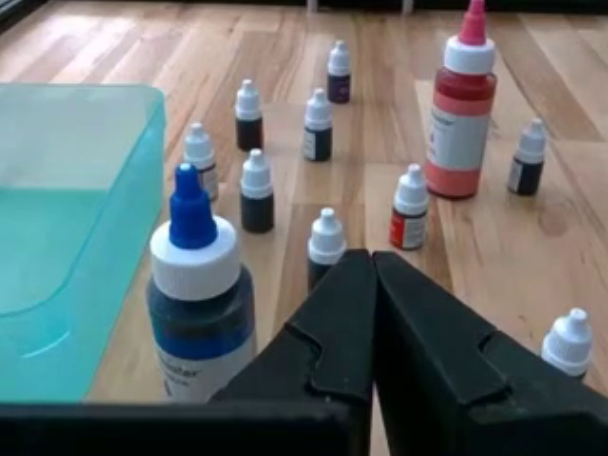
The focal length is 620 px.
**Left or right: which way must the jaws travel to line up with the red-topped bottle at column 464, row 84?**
right

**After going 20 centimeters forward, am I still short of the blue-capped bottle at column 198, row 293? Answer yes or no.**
no

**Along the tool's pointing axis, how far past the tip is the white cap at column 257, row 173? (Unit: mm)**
about 220 millimeters

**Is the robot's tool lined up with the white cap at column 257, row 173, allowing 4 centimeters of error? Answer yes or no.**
no

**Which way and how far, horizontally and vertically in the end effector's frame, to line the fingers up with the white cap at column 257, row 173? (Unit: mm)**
left by 47 millimeters, down by 57 millimeters

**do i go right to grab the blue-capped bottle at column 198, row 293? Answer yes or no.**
no

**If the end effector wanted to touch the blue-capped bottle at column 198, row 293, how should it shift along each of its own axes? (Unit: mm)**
left by 48 millimeters, down by 40 millimeters, forward by 64 millimeters

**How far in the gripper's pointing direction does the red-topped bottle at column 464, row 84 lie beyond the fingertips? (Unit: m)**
about 0.245 meters

